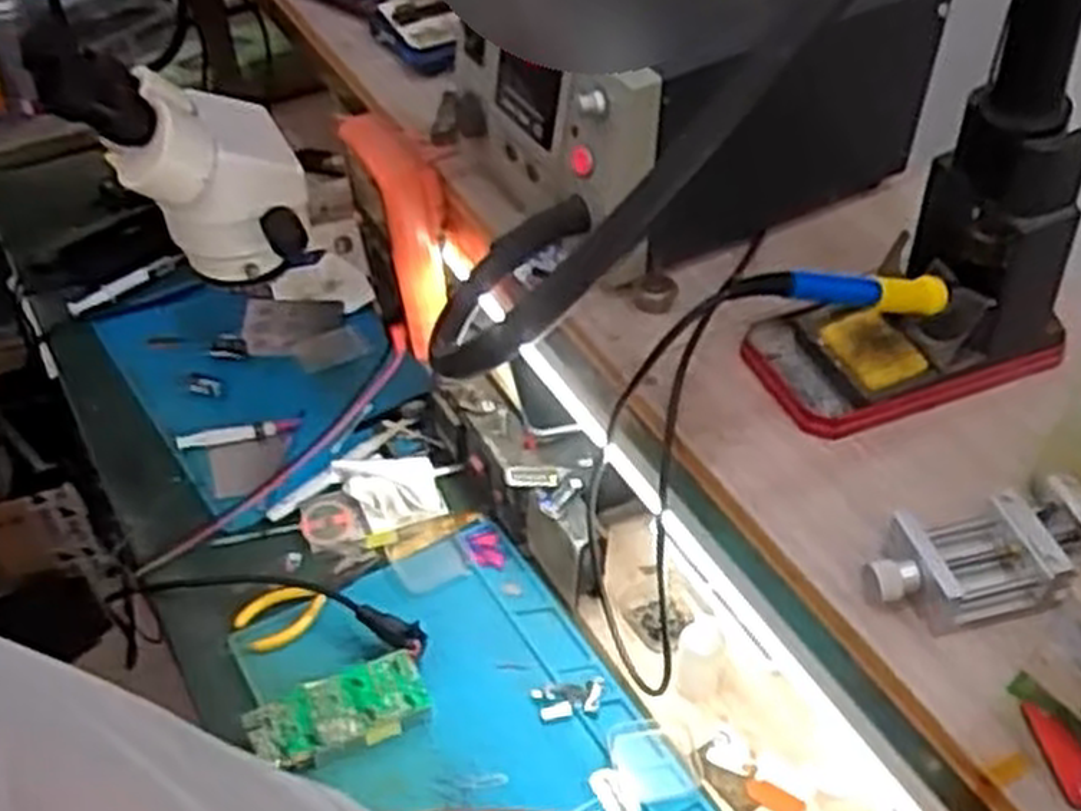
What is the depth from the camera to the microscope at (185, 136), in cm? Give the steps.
Edges: (44, 16), (283, 273)
Real size parallel to the image plane ≈ 28.0 cm
Size in the image = √((283 - 44)² + (273 - 16)²) = 351 px
Focal length ≈ 1120 px
Depth = focal length × real size / size in the image = 1120 × 28.0 / 351 = 89.3 cm
